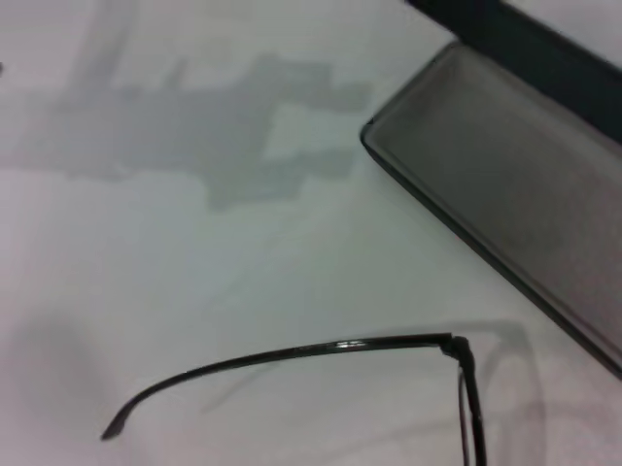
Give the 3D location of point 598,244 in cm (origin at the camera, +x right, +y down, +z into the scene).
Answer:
(10.5, 0.4, 22.1)

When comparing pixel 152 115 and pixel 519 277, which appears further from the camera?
pixel 152 115

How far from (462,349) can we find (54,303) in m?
0.219

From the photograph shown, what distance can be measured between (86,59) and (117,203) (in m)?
0.118

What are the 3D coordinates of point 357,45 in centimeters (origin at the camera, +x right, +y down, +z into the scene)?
(2.0, -9.7, 30.1)

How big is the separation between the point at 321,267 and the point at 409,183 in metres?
0.054

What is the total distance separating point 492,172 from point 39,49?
32.9 centimetres

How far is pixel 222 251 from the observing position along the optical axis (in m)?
0.289

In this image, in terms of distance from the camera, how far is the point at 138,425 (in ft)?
0.896

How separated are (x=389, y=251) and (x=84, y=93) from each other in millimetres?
234

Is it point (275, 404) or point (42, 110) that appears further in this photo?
point (42, 110)

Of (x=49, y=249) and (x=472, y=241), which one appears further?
(x=49, y=249)

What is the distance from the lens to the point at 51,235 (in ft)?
1.119

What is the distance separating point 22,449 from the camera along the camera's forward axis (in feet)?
0.966

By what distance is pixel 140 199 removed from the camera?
32.2 centimetres

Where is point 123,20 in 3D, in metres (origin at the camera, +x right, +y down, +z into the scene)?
(-0.125, -0.139, 0.385)

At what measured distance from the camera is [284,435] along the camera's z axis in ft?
0.801

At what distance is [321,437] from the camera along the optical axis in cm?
23.8

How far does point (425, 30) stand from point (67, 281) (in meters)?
0.229

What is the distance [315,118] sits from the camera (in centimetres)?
29.6

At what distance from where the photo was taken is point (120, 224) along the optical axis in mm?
321
